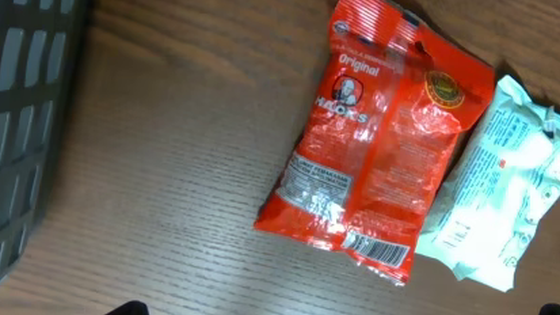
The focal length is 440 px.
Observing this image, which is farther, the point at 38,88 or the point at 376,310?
the point at 376,310

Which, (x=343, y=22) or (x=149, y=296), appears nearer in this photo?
(x=343, y=22)

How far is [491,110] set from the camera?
0.268 meters

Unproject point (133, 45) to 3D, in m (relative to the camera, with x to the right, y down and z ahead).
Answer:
(-0.090, -0.070, 0.292)

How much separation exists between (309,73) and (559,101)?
173 mm

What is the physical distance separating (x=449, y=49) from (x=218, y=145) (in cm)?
16.2

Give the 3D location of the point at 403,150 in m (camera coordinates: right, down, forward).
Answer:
(0.076, -0.005, 0.263)

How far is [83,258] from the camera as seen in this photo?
32.2 cm

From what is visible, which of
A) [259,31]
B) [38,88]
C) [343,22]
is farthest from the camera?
[259,31]

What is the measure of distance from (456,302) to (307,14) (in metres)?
0.233

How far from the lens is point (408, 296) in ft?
1.036

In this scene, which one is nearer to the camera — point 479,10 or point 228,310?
point 479,10

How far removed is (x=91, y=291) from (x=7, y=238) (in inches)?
3.41

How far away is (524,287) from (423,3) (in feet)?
0.724

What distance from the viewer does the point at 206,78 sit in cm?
29.3

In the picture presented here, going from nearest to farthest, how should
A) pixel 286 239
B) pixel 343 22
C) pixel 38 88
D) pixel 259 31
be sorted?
pixel 38 88
pixel 343 22
pixel 259 31
pixel 286 239

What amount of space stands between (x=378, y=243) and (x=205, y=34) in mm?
172

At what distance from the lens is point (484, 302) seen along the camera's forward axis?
0.314m

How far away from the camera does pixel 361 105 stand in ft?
0.841

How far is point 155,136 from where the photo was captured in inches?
11.91

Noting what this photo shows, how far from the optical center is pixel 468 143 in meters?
0.275

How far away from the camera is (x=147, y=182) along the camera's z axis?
30.9 centimetres

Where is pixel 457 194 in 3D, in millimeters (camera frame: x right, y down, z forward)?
(116, 24, 275)
